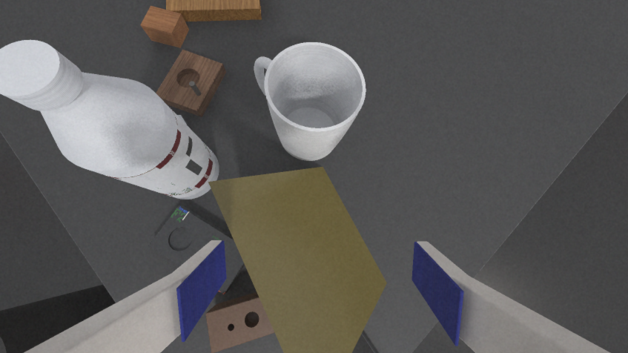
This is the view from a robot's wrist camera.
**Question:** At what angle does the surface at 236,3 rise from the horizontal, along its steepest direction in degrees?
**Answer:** about 0°

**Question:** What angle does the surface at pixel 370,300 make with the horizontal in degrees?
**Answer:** about 50°

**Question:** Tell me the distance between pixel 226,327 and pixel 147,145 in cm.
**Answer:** about 17 cm

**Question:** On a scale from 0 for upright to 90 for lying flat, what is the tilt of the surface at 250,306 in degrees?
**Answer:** about 90°

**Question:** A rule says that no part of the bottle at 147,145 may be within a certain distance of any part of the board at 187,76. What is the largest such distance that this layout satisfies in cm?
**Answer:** about 4 cm

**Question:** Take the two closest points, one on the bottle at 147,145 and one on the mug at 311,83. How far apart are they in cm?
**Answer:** about 7 cm

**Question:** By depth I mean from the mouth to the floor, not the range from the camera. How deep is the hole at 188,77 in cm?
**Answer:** about 1 cm

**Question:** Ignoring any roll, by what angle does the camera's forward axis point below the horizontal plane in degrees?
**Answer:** about 75°

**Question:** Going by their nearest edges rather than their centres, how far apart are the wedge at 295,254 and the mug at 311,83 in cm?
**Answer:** about 1 cm

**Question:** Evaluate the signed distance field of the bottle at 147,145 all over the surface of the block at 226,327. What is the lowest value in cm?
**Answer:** about 12 cm

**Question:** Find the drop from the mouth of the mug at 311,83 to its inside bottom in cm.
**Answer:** about 10 cm

